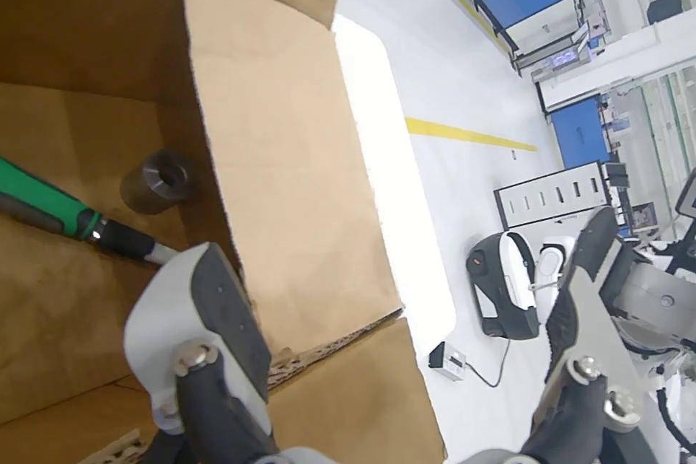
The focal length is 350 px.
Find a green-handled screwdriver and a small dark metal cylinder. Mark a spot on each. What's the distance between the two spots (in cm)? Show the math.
Green-handled screwdriver: at (20, 207), depth: about 19.9 cm
Small dark metal cylinder: at (156, 181), depth: about 24.9 cm
Gap in the image plane: about 6.0 cm
Depth gap = 24.9 - 19.9 = 5.0 cm
Straight-line distance = sqrt(gap in the image plane^2 + depth gap^2) = sqrt(6.0^2 + 5.0^2) = 7.8 cm
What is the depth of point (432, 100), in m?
2.403
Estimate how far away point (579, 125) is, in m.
5.628
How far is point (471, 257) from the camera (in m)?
2.299
